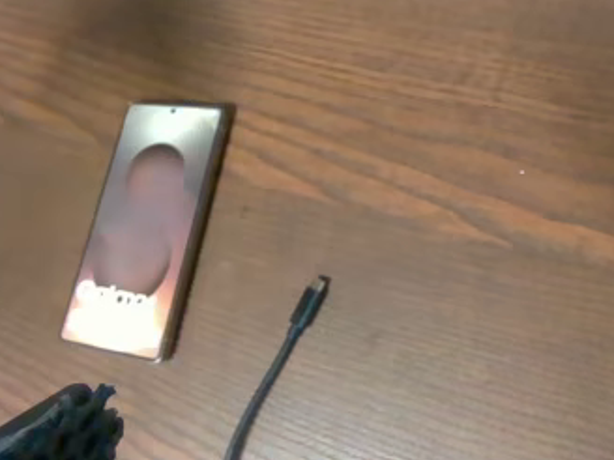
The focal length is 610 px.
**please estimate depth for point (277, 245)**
37.1cm

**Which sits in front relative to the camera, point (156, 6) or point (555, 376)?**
point (555, 376)

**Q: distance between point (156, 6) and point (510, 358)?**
34.6cm

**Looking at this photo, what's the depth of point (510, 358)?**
30.8cm

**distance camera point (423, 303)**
33.1cm

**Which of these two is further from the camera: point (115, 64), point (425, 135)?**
point (115, 64)

